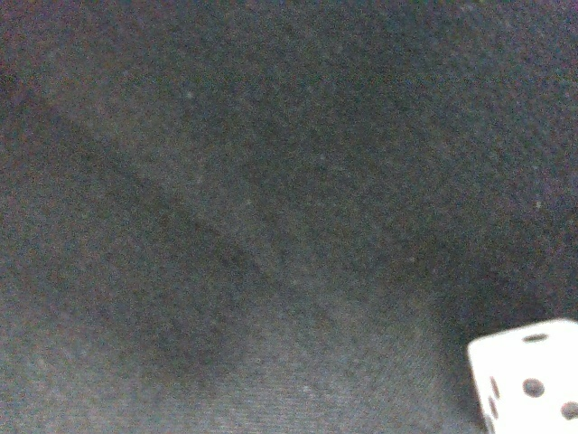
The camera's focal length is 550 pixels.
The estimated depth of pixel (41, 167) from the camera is 3.5in.
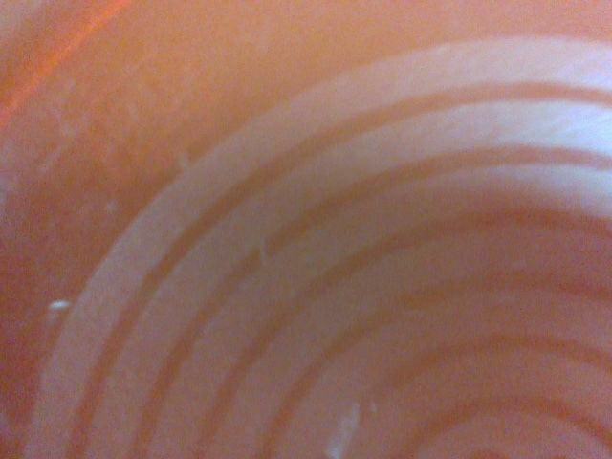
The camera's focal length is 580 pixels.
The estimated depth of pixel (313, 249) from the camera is 2.5in.
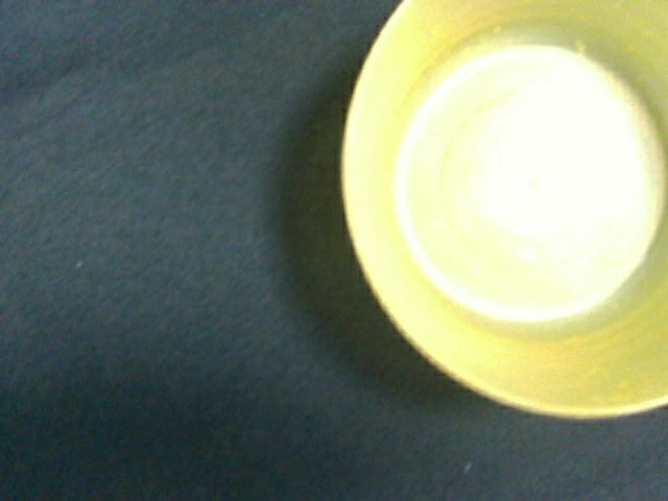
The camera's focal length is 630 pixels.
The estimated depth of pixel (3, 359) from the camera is 7.9in.
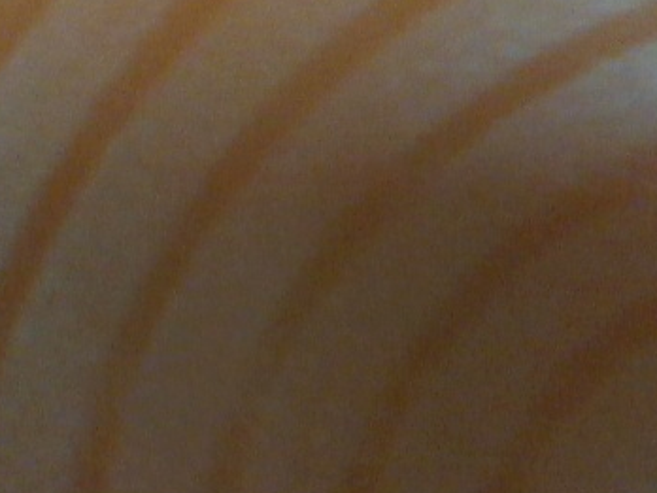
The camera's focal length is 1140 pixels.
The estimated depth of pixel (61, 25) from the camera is 2.4in.
